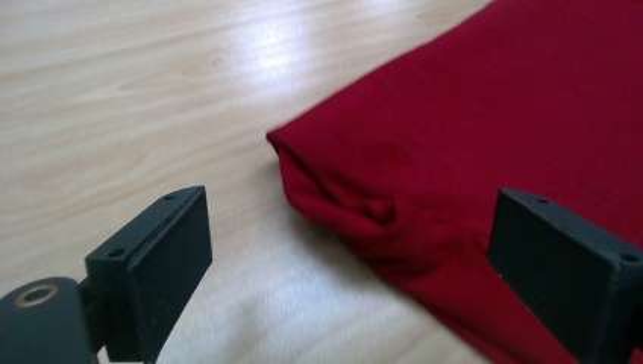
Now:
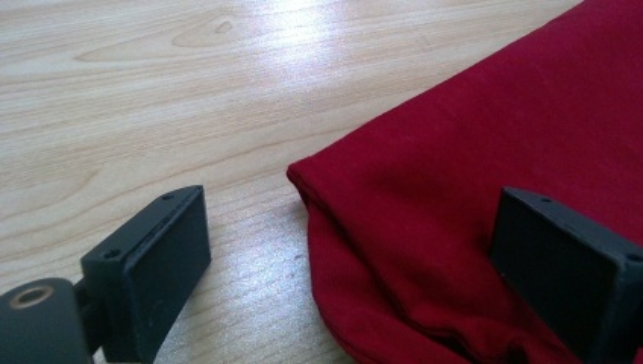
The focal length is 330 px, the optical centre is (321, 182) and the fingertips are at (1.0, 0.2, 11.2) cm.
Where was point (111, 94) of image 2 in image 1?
[146, 109]
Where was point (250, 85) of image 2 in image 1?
[240, 97]
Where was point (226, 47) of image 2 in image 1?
[221, 73]
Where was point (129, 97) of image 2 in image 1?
[158, 110]
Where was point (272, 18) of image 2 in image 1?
[251, 52]
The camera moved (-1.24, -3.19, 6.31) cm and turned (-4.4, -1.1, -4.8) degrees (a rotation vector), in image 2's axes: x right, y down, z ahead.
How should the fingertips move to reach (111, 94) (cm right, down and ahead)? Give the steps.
Match in image 1: (146, 109)
Lens distortion: small
Without the rotation = (146, 109) rotated by (4.4, 1.1, 4.8) degrees = (158, 68)
Shift in x = 158 - 111 = 47 px
Pixels from centre = 158 - 321 = -163 px
Depth = (focal length × move right - pixels from centre × move ahead) / shift = (330 × (-1.24) - (-163) × 6.31) / 47 = (-409.2 - (-1028.53)) / 47 = 619.33 / 47 = 13.2 cm
Right of the camera = (x - centre x) × depth / focal length = (111 - 321) × 13.2 / 330 = -8.4 cm
Down from the camera = (y - centre y) × depth / focal length = (94 - 182) × 13.2 / 330 = -3.5 cm
Offset = (right, down, depth) - fingertips = (-8.4, -3.5, 13.2) - (1.0, 0.2, 11.2) = (-9.4, -3.7, 2.0) cm
Is that point where the fingertips would close? no
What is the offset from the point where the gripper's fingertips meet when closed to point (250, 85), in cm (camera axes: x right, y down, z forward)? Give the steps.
Match in image 1: (240, 97)
Lens distortion: small
Without the rotation = (240, 97) rotated by (4.4, 1.1, 4.8) degrees = (253, 63)
Shift in y = 63 - 85 = -22 px
Pixels from centre = 63 - 182 = -119 px
Depth = (focal length × move down - pixels from centre × move ahead) / shift = (330 × (-3.19) - (-119) × 6.31) / (-22) = (-1052.7 - (-750.89)) / (-22) = -301.81 / (-22) = 13.7 cm
Right of the camera = (x - centre x) × depth / focal length = (250 - 321) × 13.7 / 330 = -2.9 cm
Down from the camera = (y - centre y) × depth / focal length = (85 - 182) × 13.7 / 330 = -4.0 cm
Offset = (right, down, depth) - fingertips = (-2.9, -4.0, 13.7) - (1.0, 0.2, 11.2) = (-3.9, -4.2, 2.5) cm
Is that point where the fingertips would close? no
